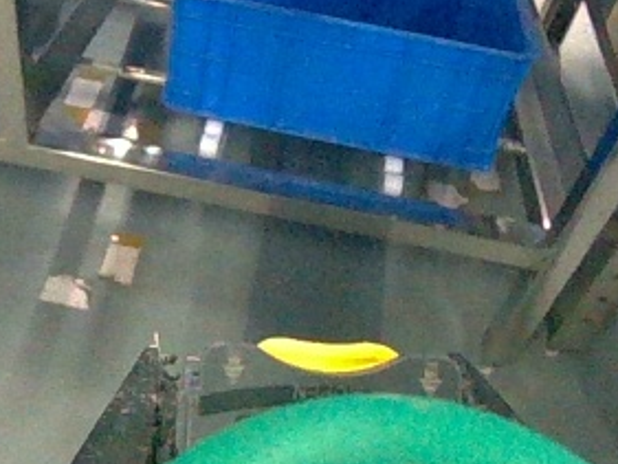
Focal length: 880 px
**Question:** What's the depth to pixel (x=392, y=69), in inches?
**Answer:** 40.1 in

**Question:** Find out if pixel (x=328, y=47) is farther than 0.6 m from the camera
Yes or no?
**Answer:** Yes

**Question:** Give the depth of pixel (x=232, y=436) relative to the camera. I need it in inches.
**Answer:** 2.9 in

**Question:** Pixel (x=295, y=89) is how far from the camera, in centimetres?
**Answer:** 104.7 cm

